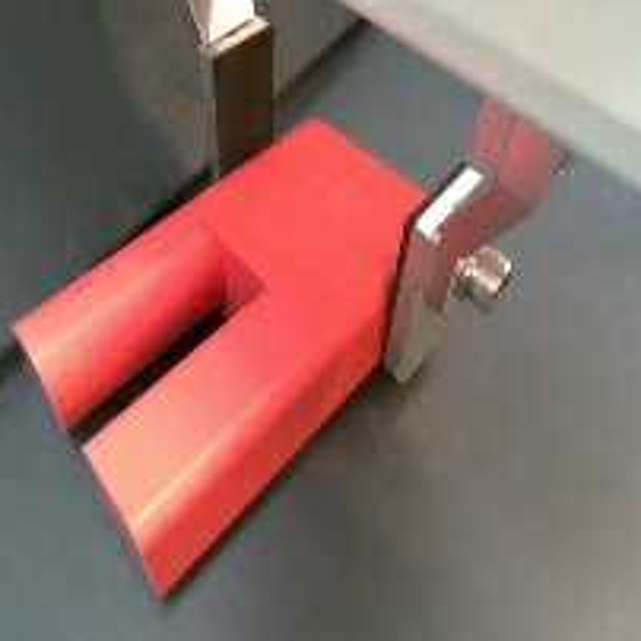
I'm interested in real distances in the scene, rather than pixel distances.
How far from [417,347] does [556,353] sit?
0.149ft

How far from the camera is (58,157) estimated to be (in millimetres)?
145

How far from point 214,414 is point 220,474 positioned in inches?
0.42

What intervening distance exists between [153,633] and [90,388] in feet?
0.172

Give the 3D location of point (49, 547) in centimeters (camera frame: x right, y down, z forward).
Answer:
(-6.4, 4.0, 11.1)

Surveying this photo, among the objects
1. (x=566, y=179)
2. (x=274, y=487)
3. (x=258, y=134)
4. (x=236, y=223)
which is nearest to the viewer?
(x=274, y=487)

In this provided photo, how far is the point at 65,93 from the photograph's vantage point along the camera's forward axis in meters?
0.148

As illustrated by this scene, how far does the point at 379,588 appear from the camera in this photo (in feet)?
0.366

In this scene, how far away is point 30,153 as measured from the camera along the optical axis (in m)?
0.139

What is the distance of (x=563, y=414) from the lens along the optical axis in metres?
0.140

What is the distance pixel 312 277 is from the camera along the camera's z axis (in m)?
0.137

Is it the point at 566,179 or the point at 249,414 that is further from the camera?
the point at 566,179

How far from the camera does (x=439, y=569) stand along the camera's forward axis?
4.53 inches

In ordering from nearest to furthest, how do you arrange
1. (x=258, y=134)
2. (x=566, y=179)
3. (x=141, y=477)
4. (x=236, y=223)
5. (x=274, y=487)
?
(x=141, y=477) < (x=274, y=487) < (x=236, y=223) < (x=258, y=134) < (x=566, y=179)

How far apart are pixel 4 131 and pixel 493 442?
149 millimetres

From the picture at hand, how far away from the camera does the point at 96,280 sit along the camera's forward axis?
133mm

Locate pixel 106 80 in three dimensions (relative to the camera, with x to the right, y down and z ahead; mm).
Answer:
(-68, -57, 157)

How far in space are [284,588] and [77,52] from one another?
0.133 metres

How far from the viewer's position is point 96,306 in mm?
129

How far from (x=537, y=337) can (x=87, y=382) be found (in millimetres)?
131

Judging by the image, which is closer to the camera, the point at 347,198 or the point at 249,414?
the point at 249,414

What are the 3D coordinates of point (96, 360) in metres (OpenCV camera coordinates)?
(-0.060, 0.008, 0.128)

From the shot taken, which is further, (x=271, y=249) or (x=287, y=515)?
(x=271, y=249)
